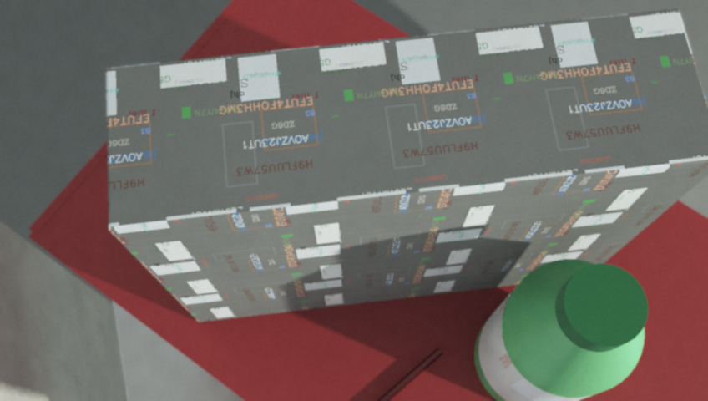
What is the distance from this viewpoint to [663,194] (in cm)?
29.2

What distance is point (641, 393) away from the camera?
0.396 metres

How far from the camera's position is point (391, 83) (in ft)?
0.896

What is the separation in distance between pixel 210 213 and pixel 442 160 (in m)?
0.079

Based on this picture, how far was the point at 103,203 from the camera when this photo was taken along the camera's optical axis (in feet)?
1.408

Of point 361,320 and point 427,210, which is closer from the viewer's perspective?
point 427,210

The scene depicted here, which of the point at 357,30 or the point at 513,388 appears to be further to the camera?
the point at 357,30

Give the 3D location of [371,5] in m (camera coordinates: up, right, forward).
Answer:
(0.445, 0.039, 1.783)

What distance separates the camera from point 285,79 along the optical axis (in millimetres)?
273

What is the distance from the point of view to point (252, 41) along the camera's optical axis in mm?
464

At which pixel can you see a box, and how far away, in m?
[401, 160], 0.263 m

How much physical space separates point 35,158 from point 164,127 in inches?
59.71

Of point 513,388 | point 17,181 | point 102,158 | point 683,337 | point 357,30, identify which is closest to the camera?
point 513,388

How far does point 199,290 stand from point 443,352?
0.441ft

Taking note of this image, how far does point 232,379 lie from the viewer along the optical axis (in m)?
0.398

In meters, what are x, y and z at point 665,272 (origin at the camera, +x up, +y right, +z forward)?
(-0.039, 0.166, 0.417)

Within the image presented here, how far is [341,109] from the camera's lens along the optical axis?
270 mm
